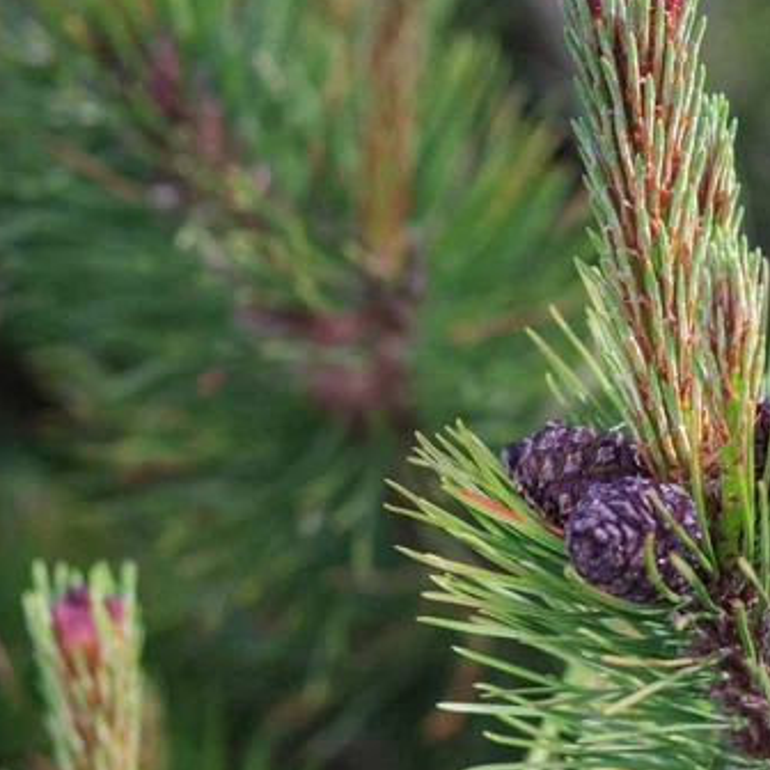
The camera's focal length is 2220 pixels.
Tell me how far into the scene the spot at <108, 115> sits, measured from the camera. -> approx. 680 millimeters
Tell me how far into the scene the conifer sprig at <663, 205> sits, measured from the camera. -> approx. 436 millimeters
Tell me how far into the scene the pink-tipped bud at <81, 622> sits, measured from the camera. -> approx. 508 millimeters
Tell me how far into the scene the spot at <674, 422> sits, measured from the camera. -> approx. 441 millimeters
